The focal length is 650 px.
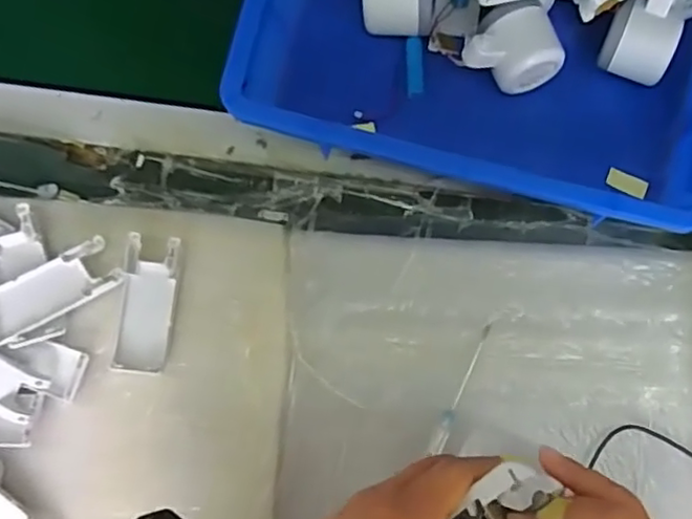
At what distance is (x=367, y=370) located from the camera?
0.518 metres

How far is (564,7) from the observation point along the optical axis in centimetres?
53.1

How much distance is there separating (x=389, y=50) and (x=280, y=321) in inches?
9.41

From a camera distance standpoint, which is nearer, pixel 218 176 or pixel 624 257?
pixel 624 257

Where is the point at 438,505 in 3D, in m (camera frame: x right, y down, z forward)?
(0.038, 0.102, 0.259)

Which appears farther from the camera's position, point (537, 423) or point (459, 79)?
point (459, 79)

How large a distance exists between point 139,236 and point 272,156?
0.389 ft

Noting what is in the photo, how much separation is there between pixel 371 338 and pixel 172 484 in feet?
0.608

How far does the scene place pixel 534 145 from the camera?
20.93 inches

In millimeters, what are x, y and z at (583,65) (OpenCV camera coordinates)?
(195, -159, 514)

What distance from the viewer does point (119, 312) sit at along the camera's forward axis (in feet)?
1.760

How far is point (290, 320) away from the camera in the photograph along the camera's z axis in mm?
528

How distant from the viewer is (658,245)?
50.1cm

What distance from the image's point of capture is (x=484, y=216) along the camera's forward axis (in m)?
0.534

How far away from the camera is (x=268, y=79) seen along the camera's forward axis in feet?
1.728

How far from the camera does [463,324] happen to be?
51.3cm

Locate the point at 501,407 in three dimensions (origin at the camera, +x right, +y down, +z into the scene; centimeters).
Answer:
(12.5, 11.9, 50.0)

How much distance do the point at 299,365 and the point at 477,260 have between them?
0.165 meters

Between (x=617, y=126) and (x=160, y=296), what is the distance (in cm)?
39.0

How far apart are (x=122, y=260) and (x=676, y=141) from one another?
1.476 feet
